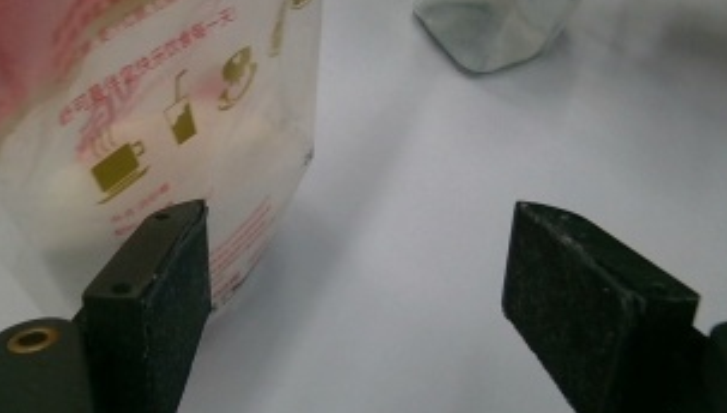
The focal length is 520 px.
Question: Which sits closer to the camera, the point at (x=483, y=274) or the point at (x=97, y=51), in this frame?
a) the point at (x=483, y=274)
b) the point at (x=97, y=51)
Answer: b

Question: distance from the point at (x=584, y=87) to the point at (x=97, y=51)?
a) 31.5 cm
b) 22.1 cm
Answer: a

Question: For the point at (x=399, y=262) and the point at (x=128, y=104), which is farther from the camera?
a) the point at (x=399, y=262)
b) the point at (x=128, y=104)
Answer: a

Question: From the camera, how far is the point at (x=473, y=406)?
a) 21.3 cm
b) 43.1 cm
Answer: a

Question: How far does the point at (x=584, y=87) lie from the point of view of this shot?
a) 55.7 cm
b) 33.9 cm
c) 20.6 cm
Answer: b

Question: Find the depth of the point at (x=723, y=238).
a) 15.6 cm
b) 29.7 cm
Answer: b

